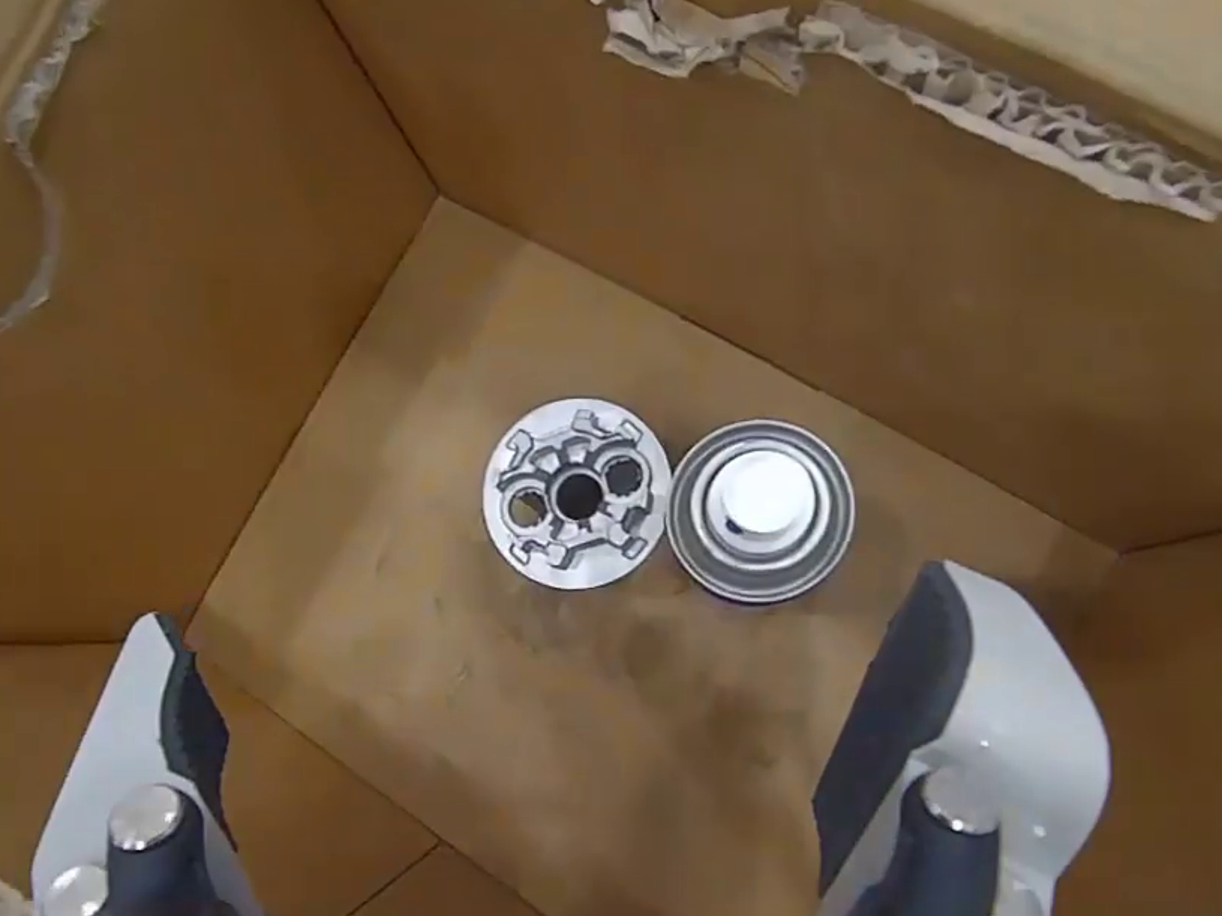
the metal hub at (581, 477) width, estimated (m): 0.06
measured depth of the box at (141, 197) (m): 0.19
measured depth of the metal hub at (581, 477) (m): 0.22
